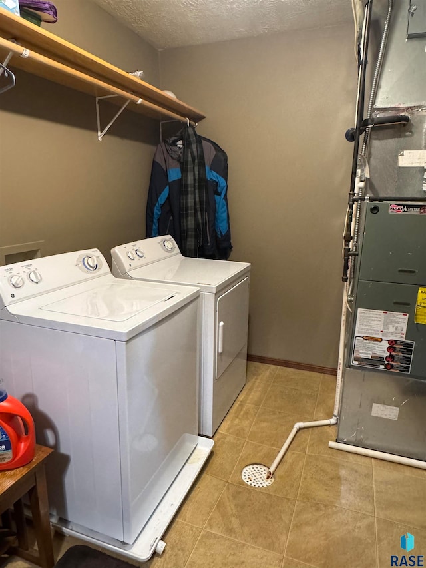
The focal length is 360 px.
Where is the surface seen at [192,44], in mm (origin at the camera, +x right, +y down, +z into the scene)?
(-151, -1719, 2609)

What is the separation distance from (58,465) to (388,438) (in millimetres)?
1614

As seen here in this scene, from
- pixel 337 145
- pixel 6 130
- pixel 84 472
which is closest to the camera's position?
pixel 84 472

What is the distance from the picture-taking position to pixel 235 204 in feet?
9.13

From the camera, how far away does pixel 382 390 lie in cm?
187

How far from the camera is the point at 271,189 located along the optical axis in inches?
105

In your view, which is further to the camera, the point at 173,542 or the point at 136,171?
the point at 136,171

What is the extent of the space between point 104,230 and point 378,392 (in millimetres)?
1852

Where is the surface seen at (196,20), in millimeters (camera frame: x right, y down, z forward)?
(-106, -1640, 2258)

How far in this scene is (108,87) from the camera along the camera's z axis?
1.80 meters

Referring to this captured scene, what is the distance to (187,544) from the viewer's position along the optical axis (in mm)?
1436

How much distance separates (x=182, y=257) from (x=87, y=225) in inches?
26.8

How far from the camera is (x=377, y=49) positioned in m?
1.64

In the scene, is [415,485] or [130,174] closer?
[415,485]

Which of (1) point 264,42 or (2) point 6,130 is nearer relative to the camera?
(2) point 6,130

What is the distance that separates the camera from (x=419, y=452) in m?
1.88

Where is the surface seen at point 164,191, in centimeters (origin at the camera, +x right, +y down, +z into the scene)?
(-35, -68, 265)

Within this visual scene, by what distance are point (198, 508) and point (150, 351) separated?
804mm

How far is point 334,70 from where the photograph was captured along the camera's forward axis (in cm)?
234

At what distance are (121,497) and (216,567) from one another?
0.44 metres

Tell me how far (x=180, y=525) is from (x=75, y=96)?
7.19ft

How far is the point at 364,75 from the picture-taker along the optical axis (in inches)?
64.7

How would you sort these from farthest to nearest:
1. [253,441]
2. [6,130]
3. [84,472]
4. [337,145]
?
[337,145], [253,441], [6,130], [84,472]
